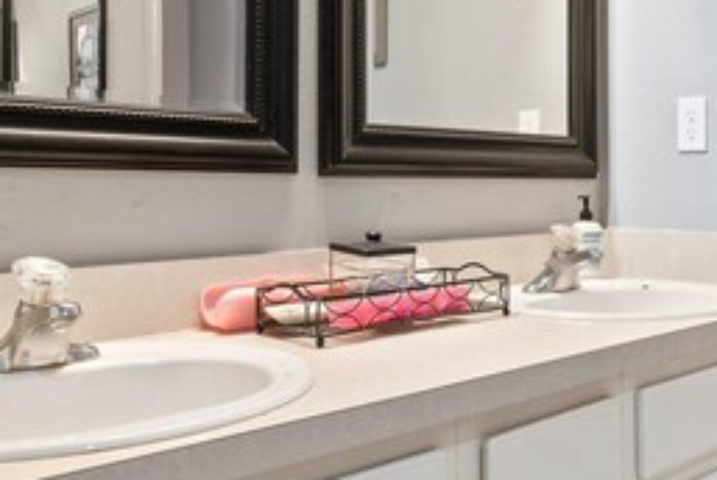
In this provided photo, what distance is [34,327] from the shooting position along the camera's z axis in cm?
110

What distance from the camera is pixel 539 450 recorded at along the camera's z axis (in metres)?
1.03

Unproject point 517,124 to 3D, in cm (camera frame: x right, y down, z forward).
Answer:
(32, -23, 177)

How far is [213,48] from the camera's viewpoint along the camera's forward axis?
137cm

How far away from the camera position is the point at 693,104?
169cm

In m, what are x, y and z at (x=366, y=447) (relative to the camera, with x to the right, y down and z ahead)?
(0.01, 0.20, 0.90)

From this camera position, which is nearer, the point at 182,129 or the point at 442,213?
the point at 182,129

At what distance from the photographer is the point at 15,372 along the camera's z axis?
1.09 m

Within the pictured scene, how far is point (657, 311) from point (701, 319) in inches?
12.0

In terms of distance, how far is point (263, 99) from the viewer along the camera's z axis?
1.40 metres

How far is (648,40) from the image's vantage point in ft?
5.83

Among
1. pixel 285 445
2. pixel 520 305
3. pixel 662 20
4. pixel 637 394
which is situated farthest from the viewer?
pixel 662 20

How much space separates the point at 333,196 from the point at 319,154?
0.08 m

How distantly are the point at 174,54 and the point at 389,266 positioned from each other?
1.48ft

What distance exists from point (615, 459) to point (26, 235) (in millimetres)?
807

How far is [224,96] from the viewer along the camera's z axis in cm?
138

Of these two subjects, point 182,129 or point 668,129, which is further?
point 668,129

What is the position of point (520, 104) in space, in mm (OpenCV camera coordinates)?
(331, -276, 1771)

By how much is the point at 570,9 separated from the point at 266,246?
2.83ft

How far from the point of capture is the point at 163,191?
134 centimetres

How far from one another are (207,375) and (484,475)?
0.36 m

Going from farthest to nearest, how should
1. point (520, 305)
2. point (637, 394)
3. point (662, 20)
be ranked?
point (662, 20) > point (520, 305) > point (637, 394)

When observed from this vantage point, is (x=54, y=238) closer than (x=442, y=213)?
Yes
